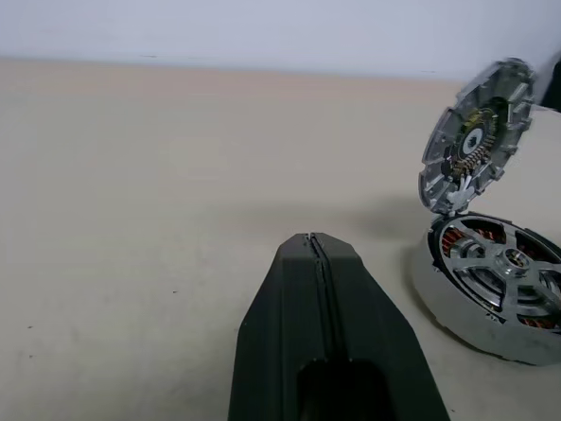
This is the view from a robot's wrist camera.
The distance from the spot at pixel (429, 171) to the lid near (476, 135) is 3 centimeters.
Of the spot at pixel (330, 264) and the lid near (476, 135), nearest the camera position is the spot at pixel (330, 264).
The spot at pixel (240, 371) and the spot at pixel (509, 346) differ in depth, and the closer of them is the spot at pixel (240, 371).
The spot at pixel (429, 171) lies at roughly 20 centimeters from the camera.
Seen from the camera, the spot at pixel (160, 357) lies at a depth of 15 centimeters.
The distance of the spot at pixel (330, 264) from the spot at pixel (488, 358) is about 15 centimeters.
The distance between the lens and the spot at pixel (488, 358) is 18 centimeters.
